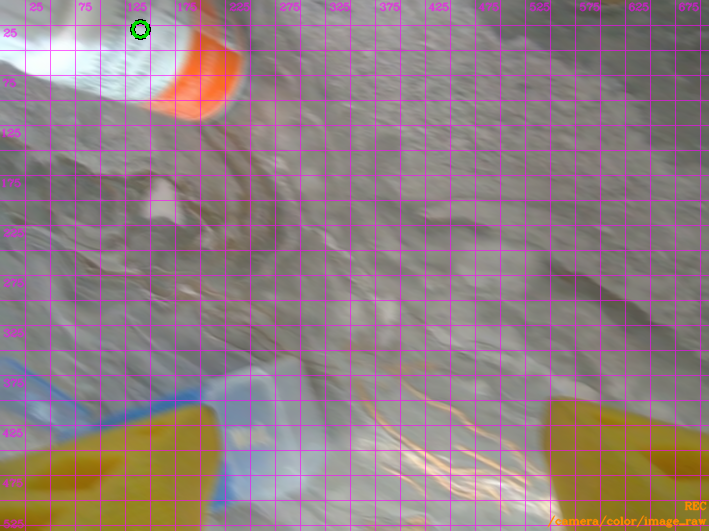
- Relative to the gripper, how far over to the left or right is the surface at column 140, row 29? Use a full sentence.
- The off-center distance of the surface at column 140, row 29 from the gripper centerline is 0.065 m to the left.
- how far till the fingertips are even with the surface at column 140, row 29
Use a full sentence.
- For the fingertips to be even with the surface at column 140, row 29, the arm must advance 0.068 m.
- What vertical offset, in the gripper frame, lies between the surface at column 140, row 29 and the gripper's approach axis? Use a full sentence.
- To line the gripper up with the surface at column 140, row 29 in its own frame, it must move 0.074 m up.
